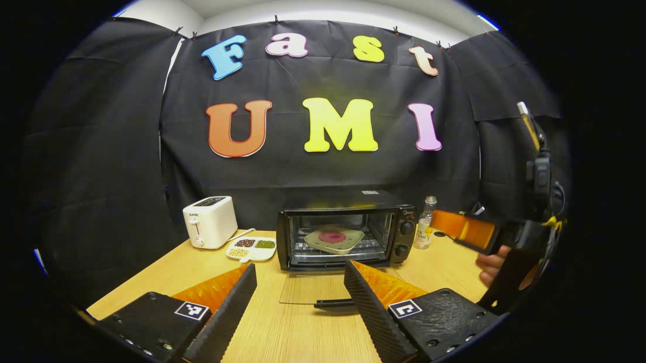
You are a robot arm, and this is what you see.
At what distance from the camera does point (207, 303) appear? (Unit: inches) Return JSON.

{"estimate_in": 2.6}

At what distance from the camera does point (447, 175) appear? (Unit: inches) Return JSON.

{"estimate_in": 32.6}

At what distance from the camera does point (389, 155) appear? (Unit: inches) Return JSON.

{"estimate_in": 31.2}

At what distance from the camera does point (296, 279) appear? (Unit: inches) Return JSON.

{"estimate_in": 15.1}

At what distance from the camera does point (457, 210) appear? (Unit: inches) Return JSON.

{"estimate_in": 34.0}

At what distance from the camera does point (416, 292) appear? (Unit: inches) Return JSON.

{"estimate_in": 3.2}

